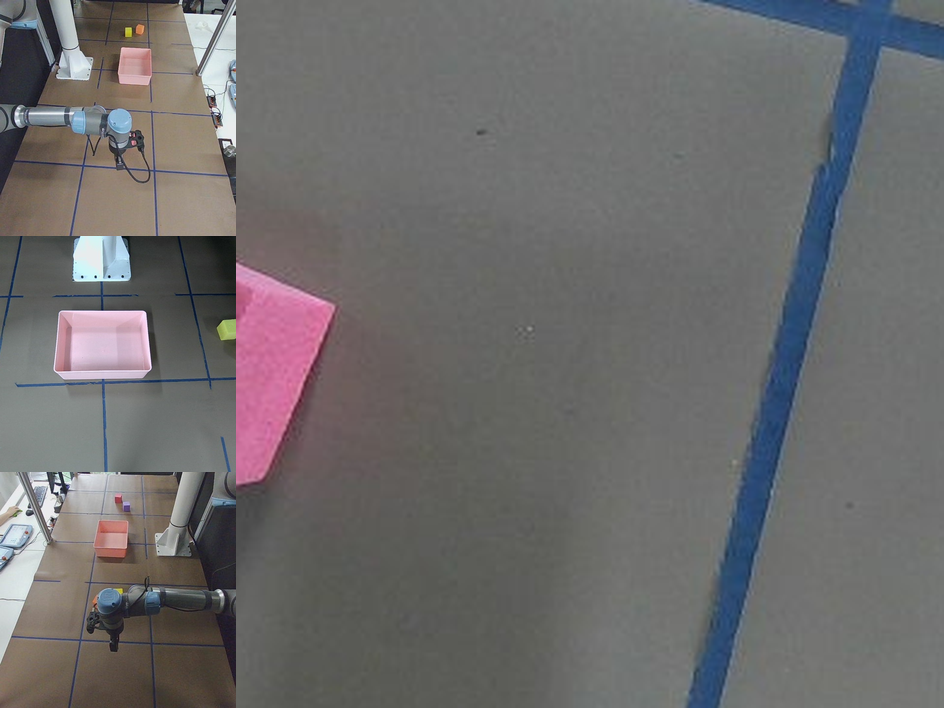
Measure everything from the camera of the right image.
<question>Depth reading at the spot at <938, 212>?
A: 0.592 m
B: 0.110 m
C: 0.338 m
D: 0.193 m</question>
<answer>C</answer>
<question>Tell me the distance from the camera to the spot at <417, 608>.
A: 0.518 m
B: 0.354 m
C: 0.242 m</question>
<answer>B</answer>
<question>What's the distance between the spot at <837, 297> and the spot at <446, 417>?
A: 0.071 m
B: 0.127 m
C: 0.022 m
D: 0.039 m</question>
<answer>B</answer>
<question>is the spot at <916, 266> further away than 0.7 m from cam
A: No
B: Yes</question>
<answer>A</answer>
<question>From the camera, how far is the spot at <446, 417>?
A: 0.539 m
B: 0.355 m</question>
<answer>B</answer>
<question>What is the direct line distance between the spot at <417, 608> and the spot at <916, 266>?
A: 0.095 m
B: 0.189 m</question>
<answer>B</answer>
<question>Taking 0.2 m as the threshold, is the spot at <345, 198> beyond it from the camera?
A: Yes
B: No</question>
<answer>A</answer>
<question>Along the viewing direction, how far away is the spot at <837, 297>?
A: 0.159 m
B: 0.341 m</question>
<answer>B</answer>
